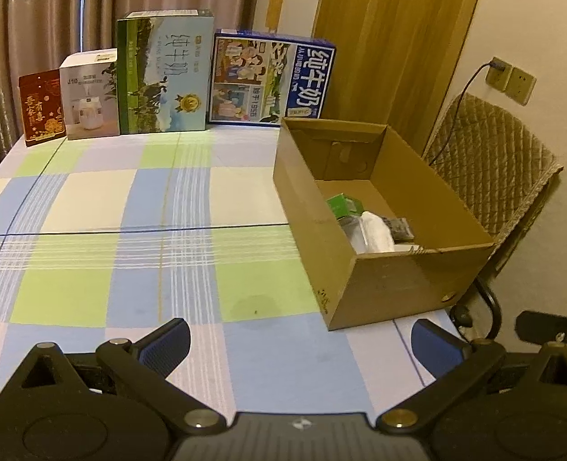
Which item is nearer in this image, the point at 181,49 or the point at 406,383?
the point at 406,383

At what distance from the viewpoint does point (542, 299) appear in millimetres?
692

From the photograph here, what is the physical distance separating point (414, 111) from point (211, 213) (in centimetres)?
80.4

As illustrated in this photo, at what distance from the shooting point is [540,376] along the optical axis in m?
0.06

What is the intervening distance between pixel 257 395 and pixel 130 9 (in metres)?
1.61

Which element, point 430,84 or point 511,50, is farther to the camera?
point 430,84

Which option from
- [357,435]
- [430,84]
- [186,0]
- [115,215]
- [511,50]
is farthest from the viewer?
[186,0]

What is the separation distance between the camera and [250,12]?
135.8 centimetres

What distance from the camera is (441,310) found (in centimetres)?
45.2

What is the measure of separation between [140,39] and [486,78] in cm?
93.0

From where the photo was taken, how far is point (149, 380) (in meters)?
0.07

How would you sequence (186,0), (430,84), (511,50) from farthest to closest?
1. (186,0)
2. (430,84)
3. (511,50)

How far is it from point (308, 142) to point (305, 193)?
0.604 ft

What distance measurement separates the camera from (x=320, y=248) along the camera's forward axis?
0.41 m

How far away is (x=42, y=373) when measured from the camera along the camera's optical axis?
0.233 feet

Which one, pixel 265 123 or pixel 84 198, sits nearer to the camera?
pixel 84 198

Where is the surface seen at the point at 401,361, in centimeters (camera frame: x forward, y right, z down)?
(38.3, 14.6, 16.4)

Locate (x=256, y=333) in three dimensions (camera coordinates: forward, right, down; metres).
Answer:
(0.393, -0.033, 0.124)

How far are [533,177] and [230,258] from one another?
0.71 meters

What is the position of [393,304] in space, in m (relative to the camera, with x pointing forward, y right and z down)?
(0.401, 0.137, 0.092)

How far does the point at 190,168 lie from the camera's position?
0.64 m

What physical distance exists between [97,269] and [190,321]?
0.16 meters

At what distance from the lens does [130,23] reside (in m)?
0.53
